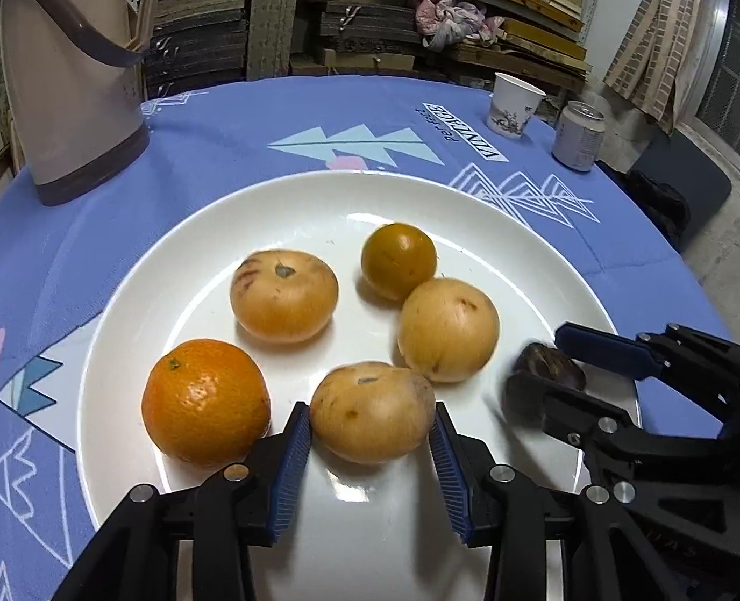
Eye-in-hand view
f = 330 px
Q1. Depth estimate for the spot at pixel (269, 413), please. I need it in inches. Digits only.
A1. 4.2

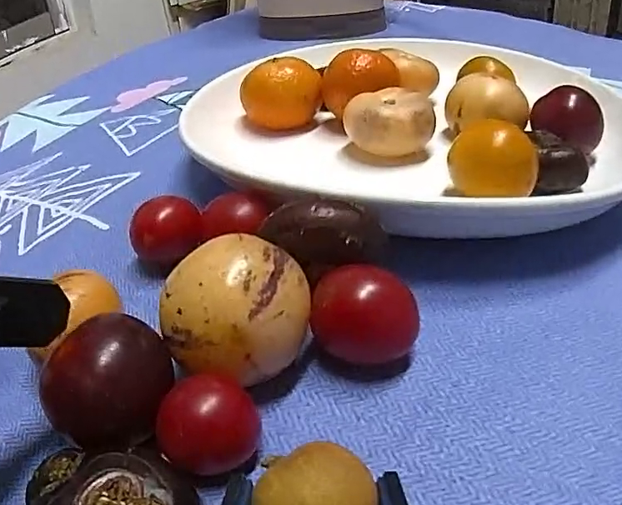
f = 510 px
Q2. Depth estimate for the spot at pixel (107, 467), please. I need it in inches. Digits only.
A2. 4.2

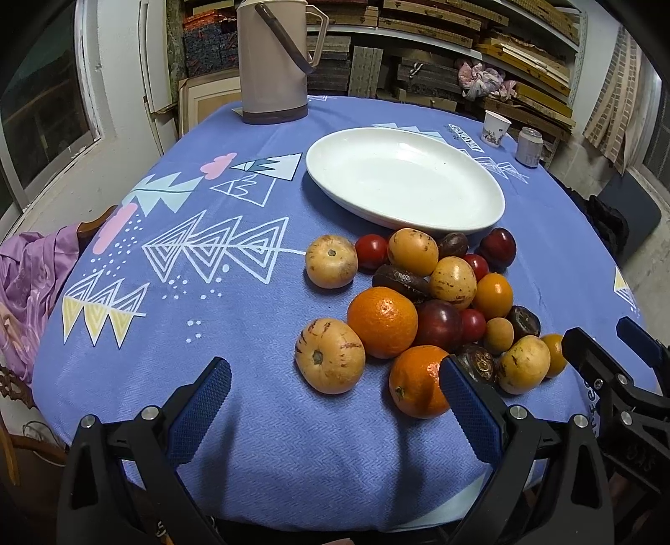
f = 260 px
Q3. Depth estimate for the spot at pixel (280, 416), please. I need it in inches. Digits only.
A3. 5.8

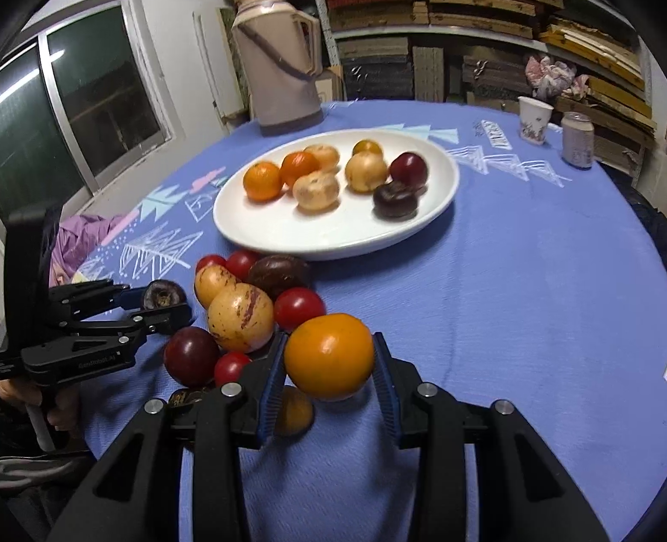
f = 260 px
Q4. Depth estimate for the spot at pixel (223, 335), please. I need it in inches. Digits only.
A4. 5.6

